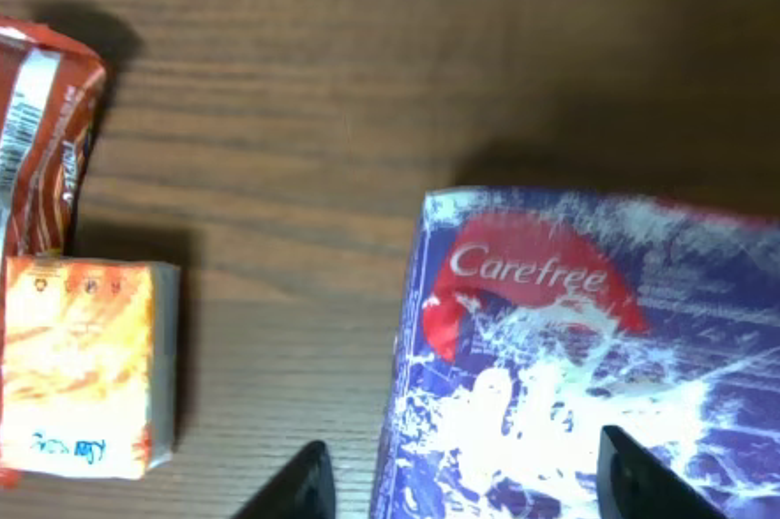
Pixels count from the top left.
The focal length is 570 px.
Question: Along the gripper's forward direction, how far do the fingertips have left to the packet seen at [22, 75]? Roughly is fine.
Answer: 13 cm

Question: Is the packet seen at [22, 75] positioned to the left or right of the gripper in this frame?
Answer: Left

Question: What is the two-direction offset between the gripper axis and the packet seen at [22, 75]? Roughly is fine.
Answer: Left by 15 cm, then up by 5 cm

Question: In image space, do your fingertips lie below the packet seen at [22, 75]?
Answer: Yes

